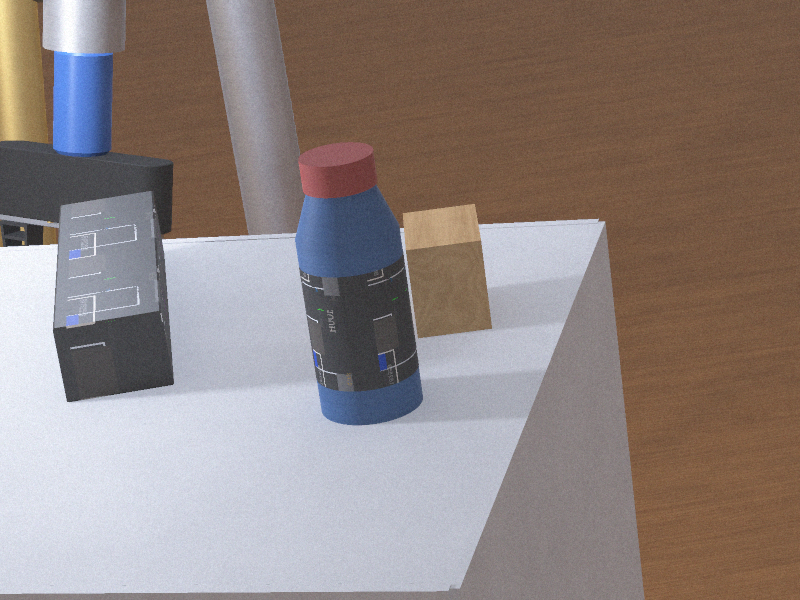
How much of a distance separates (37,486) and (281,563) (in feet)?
0.448

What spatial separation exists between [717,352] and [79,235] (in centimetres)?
138.1

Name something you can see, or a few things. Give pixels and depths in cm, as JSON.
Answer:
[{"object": "bottle", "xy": [355, 289], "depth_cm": 89.9}, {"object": "box", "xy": [111, 298], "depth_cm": 99.6}]

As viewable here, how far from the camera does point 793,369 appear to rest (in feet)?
7.577

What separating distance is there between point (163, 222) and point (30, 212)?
101 millimetres

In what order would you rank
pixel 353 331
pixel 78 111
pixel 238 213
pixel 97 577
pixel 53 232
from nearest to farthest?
pixel 97 577
pixel 353 331
pixel 78 111
pixel 53 232
pixel 238 213

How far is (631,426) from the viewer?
2233 mm

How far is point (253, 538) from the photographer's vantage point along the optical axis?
83.9cm

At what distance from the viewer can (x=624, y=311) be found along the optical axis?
98.94 inches

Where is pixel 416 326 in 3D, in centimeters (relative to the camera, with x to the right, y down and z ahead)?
(0.7, 1.2, 99.8)

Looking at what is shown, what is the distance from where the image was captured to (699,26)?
357.1 cm

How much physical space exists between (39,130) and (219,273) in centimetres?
82.5

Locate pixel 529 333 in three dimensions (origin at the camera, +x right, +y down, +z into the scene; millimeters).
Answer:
(56, 15, 989)

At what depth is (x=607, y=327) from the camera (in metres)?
1.103

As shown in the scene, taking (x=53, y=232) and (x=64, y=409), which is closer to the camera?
(x=64, y=409)

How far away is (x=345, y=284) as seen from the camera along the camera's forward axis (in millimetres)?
899

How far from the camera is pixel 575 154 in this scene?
10.017 ft

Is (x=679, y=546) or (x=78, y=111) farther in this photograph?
(x=679, y=546)
